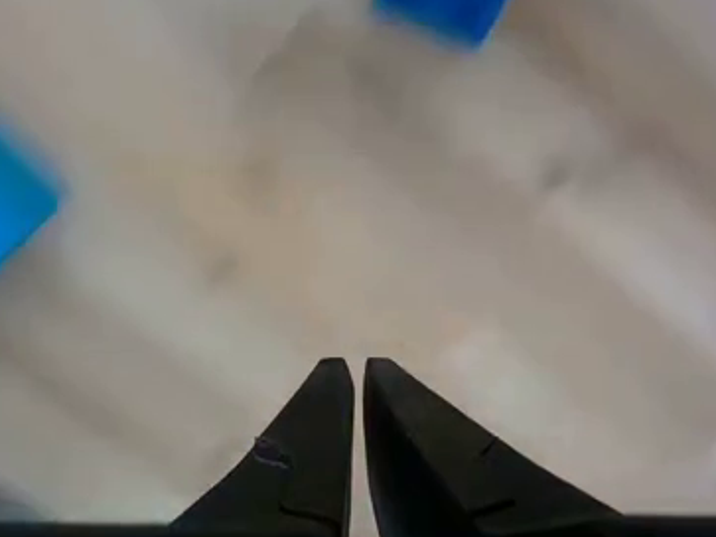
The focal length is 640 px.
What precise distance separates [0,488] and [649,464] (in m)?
0.29

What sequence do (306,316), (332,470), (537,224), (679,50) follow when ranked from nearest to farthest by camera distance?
(332,470) < (679,50) < (537,224) < (306,316)

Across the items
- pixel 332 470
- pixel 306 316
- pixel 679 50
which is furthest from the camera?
pixel 306 316

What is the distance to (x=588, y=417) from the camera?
0.813ft

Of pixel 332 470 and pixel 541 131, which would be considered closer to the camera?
pixel 332 470

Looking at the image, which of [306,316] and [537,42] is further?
[306,316]

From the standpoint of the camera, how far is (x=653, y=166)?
20.4 cm

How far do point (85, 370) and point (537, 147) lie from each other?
193 millimetres

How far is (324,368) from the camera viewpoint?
0.10 meters

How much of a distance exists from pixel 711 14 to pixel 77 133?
0.20 meters

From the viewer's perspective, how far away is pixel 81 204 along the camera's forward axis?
0.731ft

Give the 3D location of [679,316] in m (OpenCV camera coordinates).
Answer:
(0.109, 0.017, 0.226)

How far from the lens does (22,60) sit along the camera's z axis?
0.20 metres

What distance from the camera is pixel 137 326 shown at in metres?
0.24

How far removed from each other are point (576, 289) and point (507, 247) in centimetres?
2.8

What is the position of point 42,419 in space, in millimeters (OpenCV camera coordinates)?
(-139, 66, 270)

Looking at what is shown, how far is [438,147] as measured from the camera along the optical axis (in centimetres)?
20.6

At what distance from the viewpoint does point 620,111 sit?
197 millimetres

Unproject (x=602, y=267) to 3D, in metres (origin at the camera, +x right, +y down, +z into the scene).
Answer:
(0.081, 0.000, 0.220)

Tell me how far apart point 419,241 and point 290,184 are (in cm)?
4.7

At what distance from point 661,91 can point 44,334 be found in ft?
0.77

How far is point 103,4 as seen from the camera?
192 millimetres

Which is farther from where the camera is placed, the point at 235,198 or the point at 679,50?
the point at 235,198
